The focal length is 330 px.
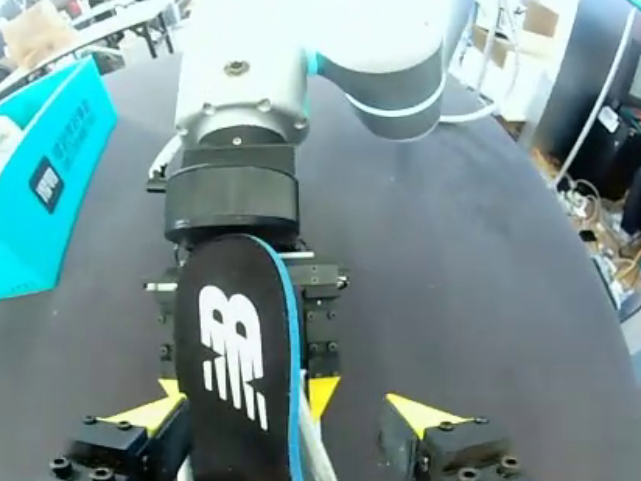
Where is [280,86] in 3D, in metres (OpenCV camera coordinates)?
(-0.023, -0.099, 0.193)

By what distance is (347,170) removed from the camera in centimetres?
38.2

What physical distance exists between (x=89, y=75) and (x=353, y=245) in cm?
48.3

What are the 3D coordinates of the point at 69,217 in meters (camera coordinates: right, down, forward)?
(-0.315, -0.039, 0.329)

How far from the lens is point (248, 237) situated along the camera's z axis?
135 millimetres

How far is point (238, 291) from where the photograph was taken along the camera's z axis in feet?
0.427

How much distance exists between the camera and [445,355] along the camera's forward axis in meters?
0.251

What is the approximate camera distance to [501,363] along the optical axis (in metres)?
0.245

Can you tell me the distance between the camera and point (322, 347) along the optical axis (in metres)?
0.197

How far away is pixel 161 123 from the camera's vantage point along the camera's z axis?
1.517 feet

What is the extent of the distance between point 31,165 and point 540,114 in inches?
81.72

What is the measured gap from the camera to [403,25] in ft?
0.624

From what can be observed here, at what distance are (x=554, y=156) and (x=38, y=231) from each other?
7.593 feet

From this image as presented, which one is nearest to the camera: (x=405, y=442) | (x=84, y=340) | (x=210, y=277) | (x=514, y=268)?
(x=405, y=442)

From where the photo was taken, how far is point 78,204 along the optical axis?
1.162 ft

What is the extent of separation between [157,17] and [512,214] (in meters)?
1.936

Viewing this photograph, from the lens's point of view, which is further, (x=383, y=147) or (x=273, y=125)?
(x=383, y=147)

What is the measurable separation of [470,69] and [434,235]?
2013 millimetres

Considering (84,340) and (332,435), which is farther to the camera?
(84,340)

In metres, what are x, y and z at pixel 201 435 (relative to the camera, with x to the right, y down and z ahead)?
(-0.053, 0.087, 0.123)

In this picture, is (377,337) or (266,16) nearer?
(266,16)

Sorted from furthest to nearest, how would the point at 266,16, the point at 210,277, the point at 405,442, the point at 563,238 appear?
the point at 563,238 → the point at 266,16 → the point at 210,277 → the point at 405,442

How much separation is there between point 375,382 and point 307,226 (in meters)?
0.165
